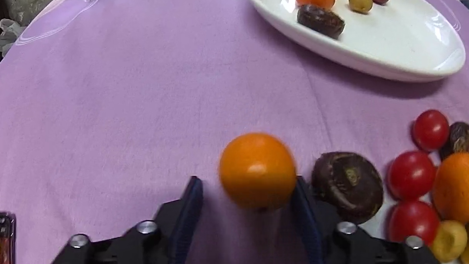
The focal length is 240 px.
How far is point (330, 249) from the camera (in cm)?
6.9
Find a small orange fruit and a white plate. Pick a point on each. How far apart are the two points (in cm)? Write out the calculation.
Small orange fruit: pixel (256, 165), depth ≈ 9.8 cm
White plate: pixel (404, 40), depth ≈ 20.2 cm
Offset across the image ≈ 19.8 cm
Depth offset = 20.2 − 9.8 = 10.4 cm
Total distance = √(offset across the image² + depth offset²) = √(19.8² + 10.4²) = 22.4 cm
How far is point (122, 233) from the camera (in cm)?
10.7
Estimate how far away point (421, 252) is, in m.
0.06
